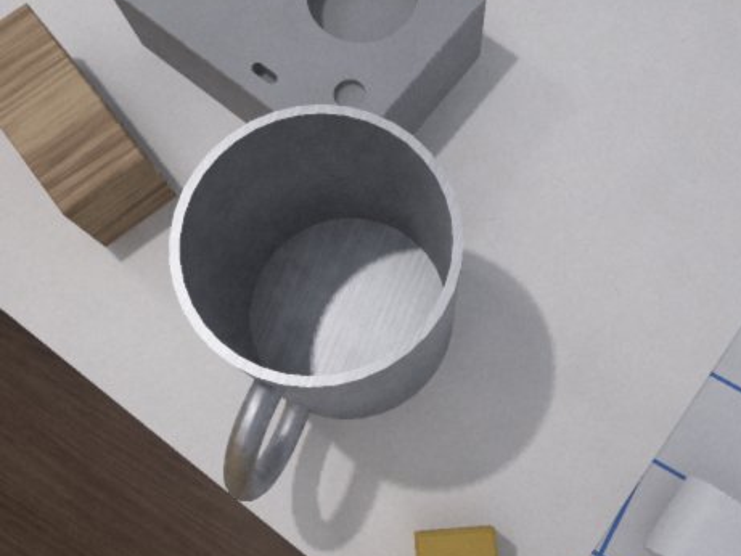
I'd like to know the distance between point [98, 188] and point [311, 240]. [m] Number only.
0.086
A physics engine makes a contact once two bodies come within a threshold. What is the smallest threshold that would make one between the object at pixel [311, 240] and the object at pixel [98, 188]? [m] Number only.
0.048
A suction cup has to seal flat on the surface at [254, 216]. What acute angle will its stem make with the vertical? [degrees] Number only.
90
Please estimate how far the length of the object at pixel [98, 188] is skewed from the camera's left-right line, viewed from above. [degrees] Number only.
52
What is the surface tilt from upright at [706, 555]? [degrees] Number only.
90
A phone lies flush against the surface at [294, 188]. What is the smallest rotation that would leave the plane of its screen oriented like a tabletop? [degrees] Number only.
90
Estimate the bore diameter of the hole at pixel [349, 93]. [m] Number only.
0.013
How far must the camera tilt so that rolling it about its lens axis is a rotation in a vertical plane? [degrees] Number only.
75
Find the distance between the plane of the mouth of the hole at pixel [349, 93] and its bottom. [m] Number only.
0.004
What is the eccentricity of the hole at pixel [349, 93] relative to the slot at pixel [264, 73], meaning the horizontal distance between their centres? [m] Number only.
0.035
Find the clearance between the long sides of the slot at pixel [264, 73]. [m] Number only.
0.005
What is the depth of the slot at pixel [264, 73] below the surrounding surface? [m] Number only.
0.008
